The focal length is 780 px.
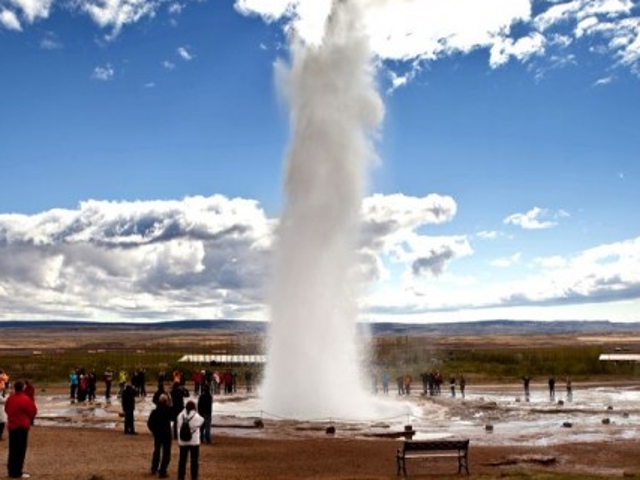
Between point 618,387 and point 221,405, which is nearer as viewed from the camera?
point 221,405

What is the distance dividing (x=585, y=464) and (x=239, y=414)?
16.6m

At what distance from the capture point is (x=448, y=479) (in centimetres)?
1558

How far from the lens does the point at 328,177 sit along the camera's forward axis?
35.0 m

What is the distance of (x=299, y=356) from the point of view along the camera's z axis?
32.2 m

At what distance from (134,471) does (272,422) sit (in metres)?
12.8

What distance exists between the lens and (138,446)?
20537mm

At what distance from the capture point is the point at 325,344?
32611 mm

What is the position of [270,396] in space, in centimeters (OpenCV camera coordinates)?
(-206, 654, 3234)

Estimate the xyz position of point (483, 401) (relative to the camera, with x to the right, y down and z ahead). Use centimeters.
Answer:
(853, 841, 4031)

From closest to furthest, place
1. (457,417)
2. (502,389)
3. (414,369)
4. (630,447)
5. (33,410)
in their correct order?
(33,410)
(630,447)
(457,417)
(502,389)
(414,369)

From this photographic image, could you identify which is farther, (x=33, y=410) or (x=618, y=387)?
(x=618, y=387)

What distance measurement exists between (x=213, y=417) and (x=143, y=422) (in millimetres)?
3256

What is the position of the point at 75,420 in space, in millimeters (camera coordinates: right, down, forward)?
(-8985, 6644, 28578)

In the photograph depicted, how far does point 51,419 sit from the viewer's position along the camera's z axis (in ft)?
95.5

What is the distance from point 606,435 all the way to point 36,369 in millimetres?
56882

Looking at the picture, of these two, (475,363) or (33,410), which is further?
(475,363)

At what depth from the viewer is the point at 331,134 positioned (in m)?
35.6

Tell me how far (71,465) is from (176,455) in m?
2.68

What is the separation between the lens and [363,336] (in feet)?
121

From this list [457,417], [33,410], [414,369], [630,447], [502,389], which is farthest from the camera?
[414,369]

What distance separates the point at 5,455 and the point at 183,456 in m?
5.77

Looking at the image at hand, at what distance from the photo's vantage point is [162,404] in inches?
595
